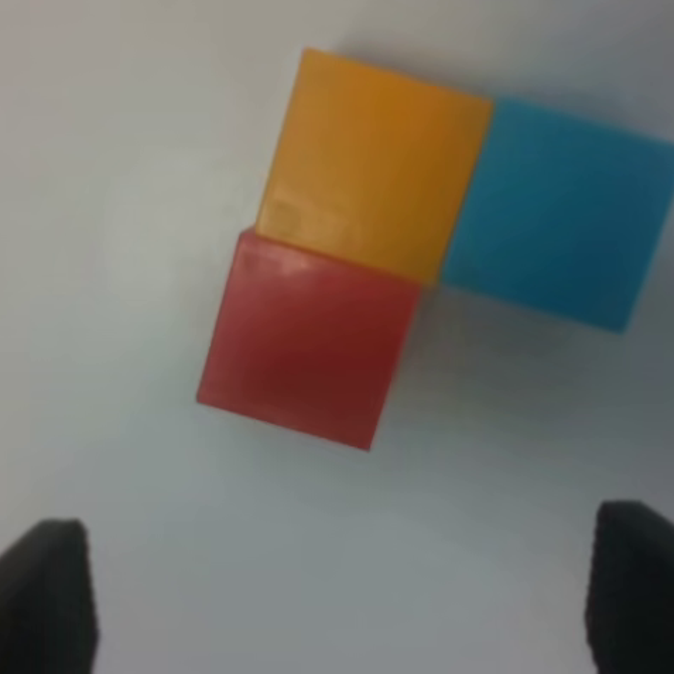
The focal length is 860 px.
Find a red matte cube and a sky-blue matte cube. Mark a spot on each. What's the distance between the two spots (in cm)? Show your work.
Red matte cube: pixel (308, 339), depth: about 18.7 cm
Sky-blue matte cube: pixel (563, 211), depth: about 17.8 cm
Difference across the image: about 5.9 cm
Depth difference = 18.7 - 17.8 = 0.9 cm
Total distance = sqrt(difference across the image^2 + depth difference^2) = sqrt(5.9^2 + 0.9^2) = 6.0 cm
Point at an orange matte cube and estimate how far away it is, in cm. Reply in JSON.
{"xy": [379, 161], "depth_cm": 17.7}
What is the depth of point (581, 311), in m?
0.183
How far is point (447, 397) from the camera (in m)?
0.228
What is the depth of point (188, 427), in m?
0.235
